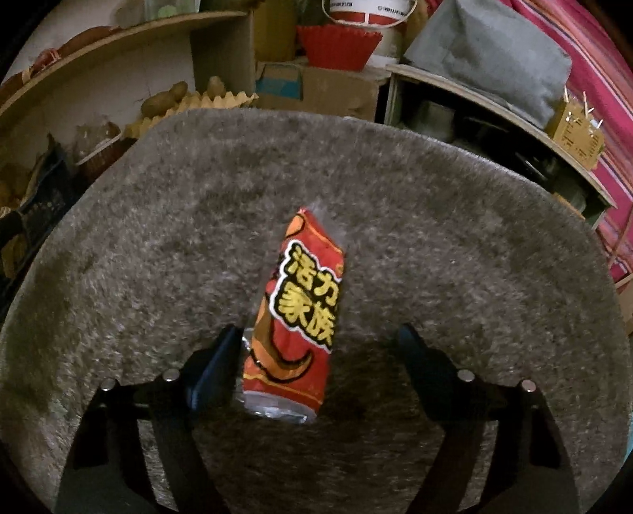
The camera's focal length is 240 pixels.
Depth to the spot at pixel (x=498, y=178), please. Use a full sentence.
Measured from the camera, the spot at pixel (x=498, y=178) is 21.5 centimeters away.
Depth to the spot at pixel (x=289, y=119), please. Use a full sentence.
Measured from the camera, the spot at pixel (x=289, y=119) is 23.8 centimeters away.
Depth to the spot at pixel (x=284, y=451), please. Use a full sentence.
Measured from the camera, the spot at pixel (x=284, y=451) is 8.1 centimeters away.
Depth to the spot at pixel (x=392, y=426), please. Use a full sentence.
Measured from the camera, the spot at pixel (x=392, y=426) is 8.8 centimeters away.
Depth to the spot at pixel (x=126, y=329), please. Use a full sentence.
Measured from the camera, the spot at pixel (x=126, y=329) is 10.6 centimeters away.
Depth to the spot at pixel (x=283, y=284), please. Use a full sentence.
Measured from the camera, the spot at pixel (x=283, y=284) is 9.6 centimeters away.
